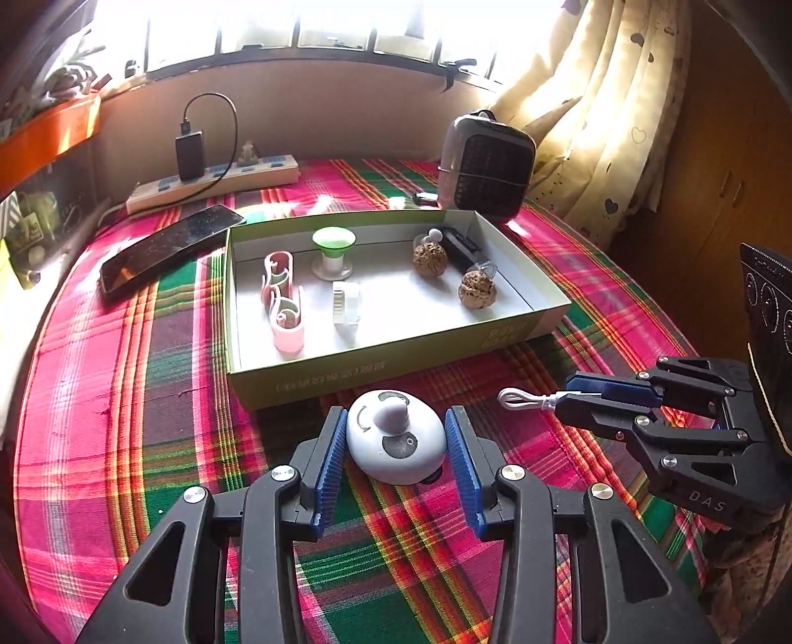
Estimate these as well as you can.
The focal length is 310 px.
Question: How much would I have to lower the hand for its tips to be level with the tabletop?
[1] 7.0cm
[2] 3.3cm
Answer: 2

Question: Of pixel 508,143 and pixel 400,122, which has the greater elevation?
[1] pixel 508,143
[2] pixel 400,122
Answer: 1

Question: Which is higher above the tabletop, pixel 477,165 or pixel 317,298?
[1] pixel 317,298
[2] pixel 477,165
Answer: 2

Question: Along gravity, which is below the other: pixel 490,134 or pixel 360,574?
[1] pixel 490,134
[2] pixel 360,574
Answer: 2

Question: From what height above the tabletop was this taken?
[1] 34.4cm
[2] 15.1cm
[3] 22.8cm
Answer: 2

